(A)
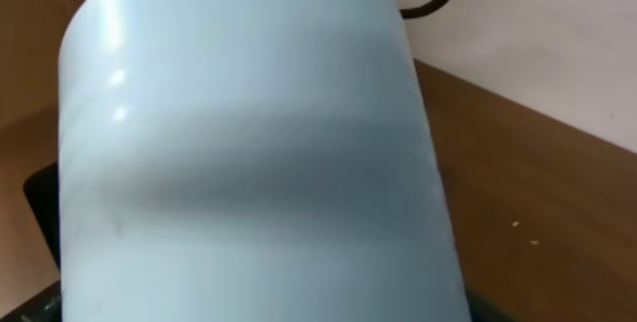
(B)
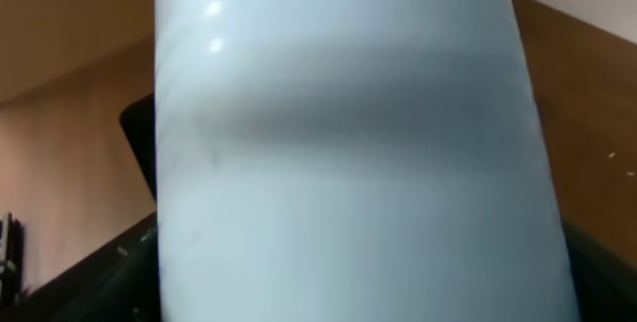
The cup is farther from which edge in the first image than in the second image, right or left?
Right.
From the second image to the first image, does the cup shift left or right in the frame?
Left.
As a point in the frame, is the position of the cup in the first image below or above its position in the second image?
Below.
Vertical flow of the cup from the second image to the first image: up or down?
Down.
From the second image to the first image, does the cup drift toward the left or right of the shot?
Left.
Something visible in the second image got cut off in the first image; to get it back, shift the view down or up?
Down.
